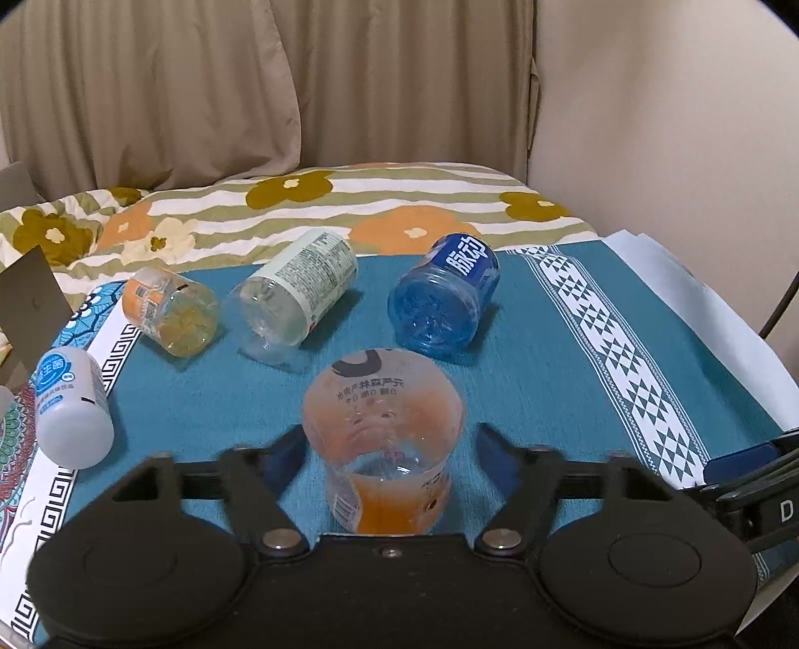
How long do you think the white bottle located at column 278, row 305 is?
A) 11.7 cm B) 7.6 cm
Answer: A
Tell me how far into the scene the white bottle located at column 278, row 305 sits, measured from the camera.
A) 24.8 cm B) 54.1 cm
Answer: A
